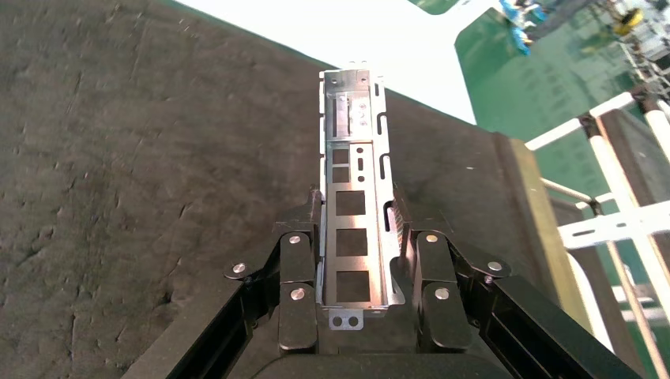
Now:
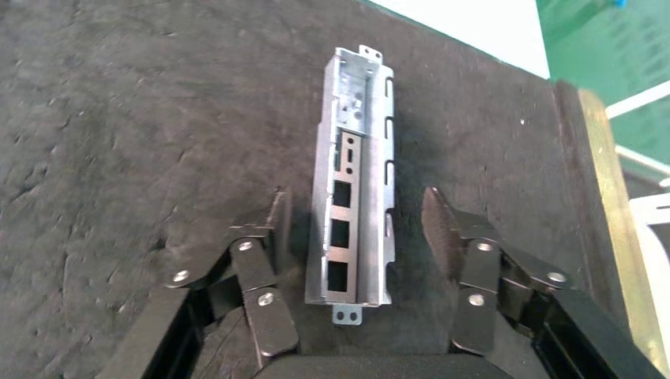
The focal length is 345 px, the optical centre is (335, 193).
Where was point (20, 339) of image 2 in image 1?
out of view
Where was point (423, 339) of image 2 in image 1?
out of view
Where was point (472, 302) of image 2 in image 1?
on the gripper
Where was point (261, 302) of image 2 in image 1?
on the gripper
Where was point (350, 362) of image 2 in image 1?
on the gripper
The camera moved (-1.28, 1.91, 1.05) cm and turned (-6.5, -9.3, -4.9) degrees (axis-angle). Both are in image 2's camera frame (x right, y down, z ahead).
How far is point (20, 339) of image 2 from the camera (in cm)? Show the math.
In image 1: out of view, so can't triangulate
Depth by eye ~ 12.5 cm
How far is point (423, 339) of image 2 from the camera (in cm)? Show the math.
In image 1: out of view, so can't triangulate
Depth by eye ~ 19.9 cm
